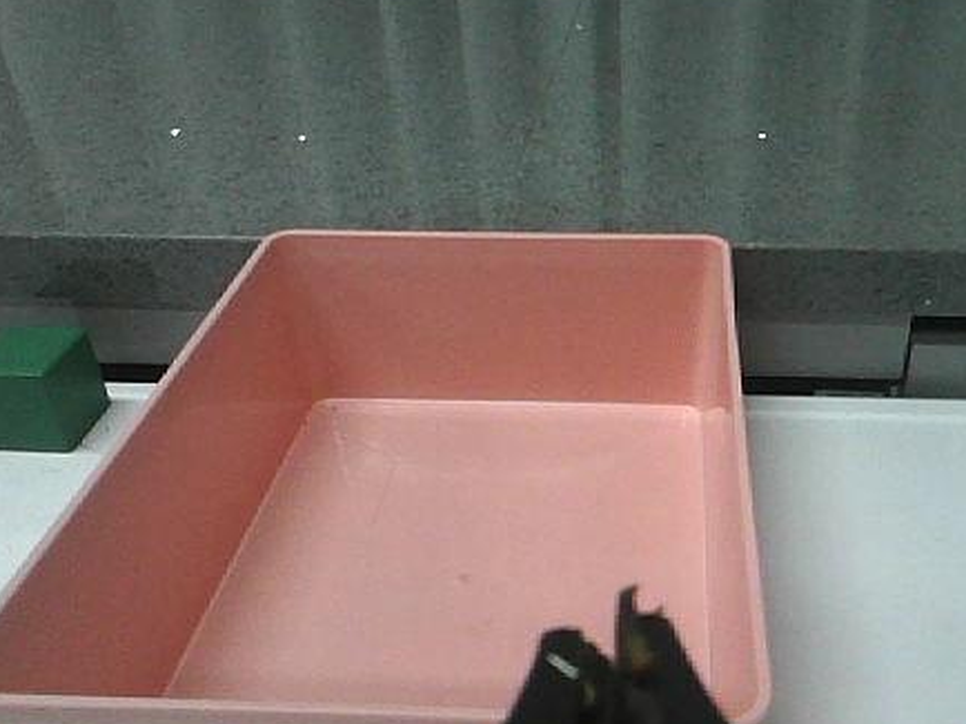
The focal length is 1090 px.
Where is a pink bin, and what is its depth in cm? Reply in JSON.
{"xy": [352, 711], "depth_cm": 30.7}
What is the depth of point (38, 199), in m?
0.638
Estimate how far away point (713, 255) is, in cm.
55.6
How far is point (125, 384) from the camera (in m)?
0.646
